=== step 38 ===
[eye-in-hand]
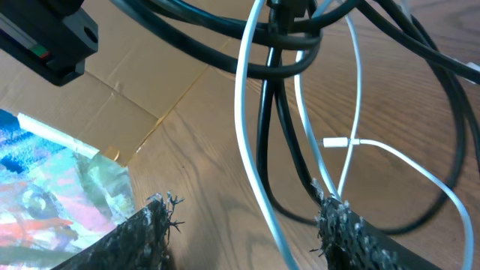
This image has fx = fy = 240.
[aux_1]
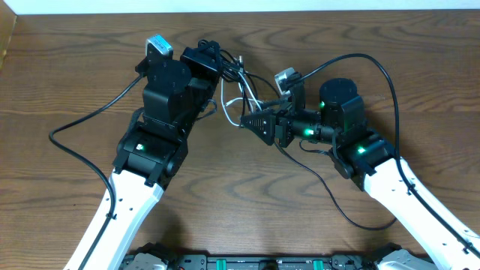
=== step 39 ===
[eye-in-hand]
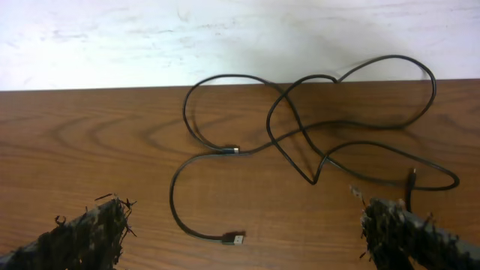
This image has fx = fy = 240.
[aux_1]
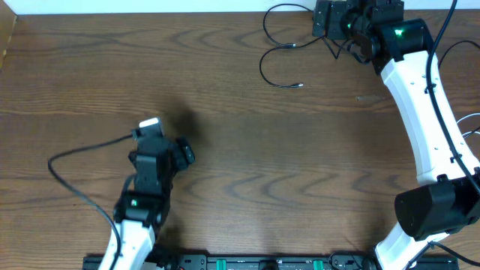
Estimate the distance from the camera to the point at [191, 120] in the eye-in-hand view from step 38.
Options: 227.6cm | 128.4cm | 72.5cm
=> 72.5cm
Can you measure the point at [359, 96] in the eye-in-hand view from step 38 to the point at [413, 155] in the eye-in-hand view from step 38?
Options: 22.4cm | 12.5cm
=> 12.5cm
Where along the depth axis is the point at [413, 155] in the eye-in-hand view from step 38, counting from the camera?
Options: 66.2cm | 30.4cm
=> 30.4cm
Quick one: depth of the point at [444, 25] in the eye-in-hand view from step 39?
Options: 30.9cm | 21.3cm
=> 30.9cm
